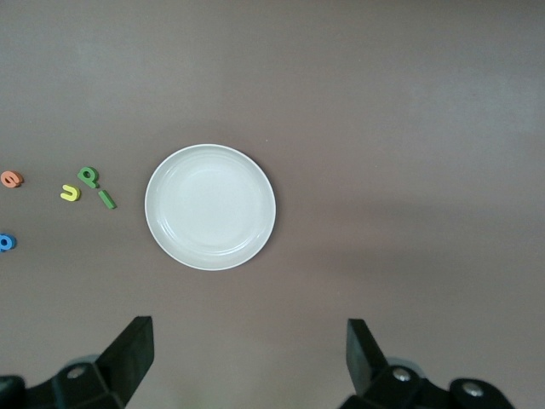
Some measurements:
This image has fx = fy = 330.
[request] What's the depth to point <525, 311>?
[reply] Point <525, 311> has a depth from the camera of 570 mm.
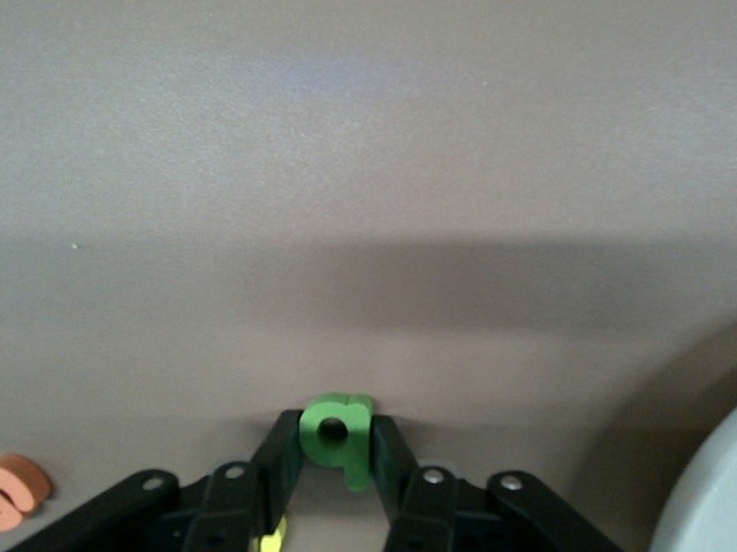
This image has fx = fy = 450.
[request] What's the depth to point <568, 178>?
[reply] Point <568, 178> has a depth from the camera of 138 mm.
